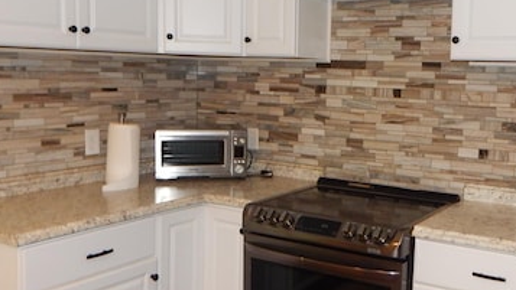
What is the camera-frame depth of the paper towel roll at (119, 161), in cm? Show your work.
Opposite edges: (125, 122), (119, 191)
Actual size parallel to the image plane ~ 30.8 cm
Size in pixels = sqrt((125 - 119)**2 + (191 - 122)**2) = 69 px
Focal length ~ 600 px
Depth = focal length * actual size / size in pixels = 600 * 30.8 / 69 = 267.8 cm
